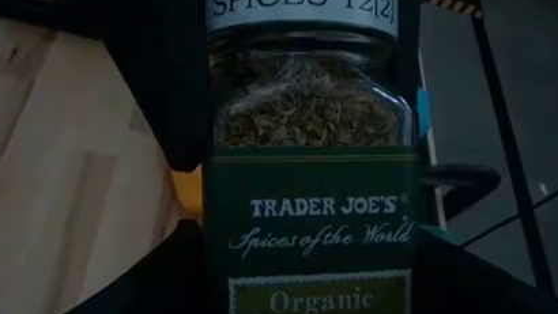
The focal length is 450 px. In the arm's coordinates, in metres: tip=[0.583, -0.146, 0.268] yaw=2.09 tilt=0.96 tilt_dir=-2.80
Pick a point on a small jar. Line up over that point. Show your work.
Small jar: at (302, 11)
Going straight down, the gripper lands at: (307, 239)
Offset right in the picture ≈ -0.014 m
Offset up in the picture ≈ 0.025 m
Picture right, in the arm's axes = (cos(yaw), sin(yaw)) = (cos(2.09), sin(2.09)) = (-0.496, 0.868)
Picture up, in the arm's axes = (-sin(yaw), cos(yaw)) = (-0.868, -0.496)
Move = offset right × picture right + offset up × picture up = -0.014 × (-0.496, 0.868) + 0.025 × (-0.868, -0.496) = (-0.015, -0.025) m
Goal = tip + move = (0.583, -0.146) + (-0.015, -0.025) = (0.568, -0.171) m
Length of the move = √((-0.015)² + (-0.025)²) = 0.029 m
Lined up before moving (within 0.02 m)? 0.029 ≥ 0.02, so no
